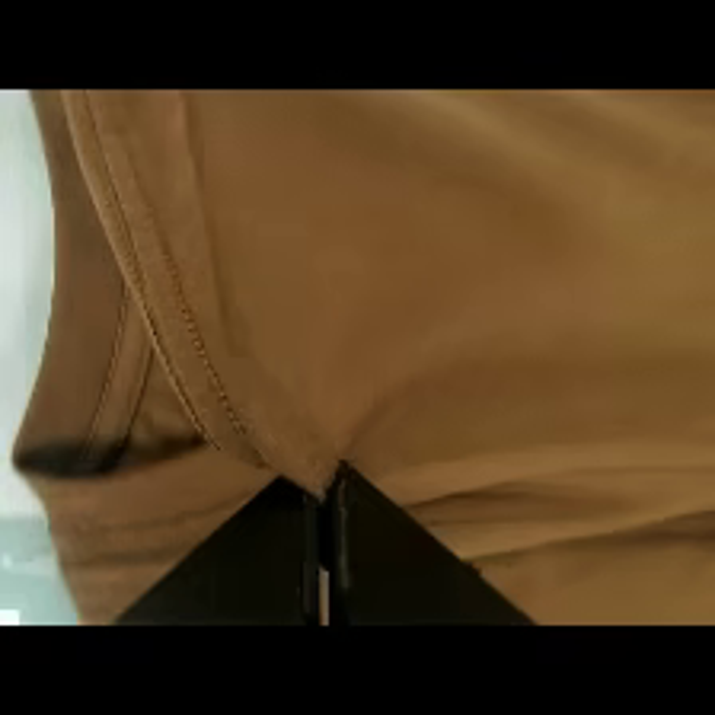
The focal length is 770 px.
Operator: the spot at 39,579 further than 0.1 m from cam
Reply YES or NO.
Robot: YES
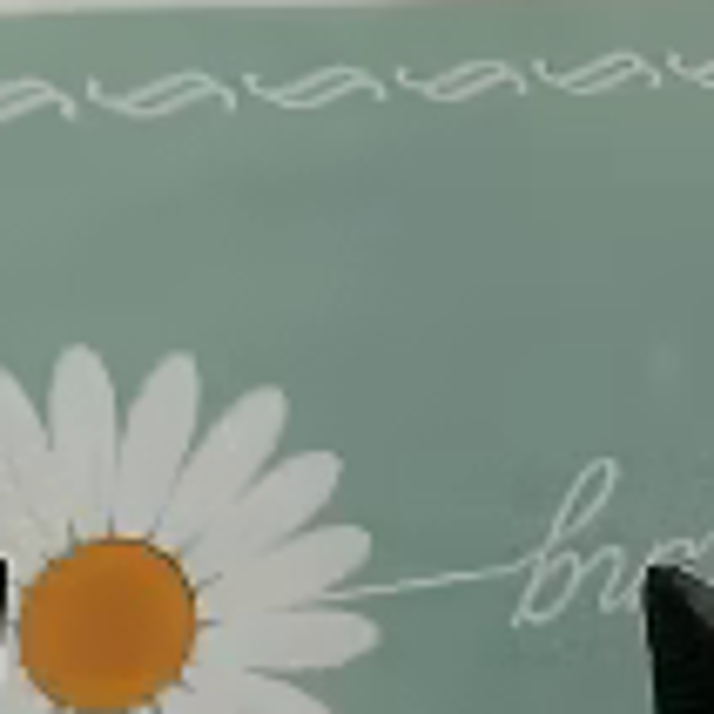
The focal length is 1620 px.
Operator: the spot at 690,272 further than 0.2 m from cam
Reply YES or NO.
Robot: YES
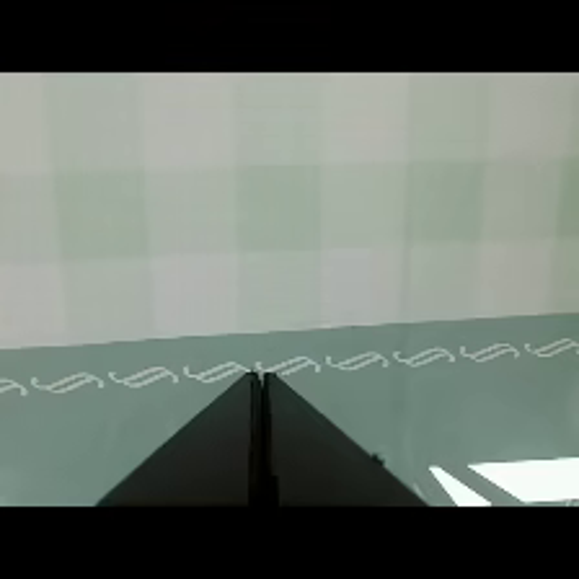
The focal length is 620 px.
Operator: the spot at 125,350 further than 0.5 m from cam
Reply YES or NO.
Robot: NO
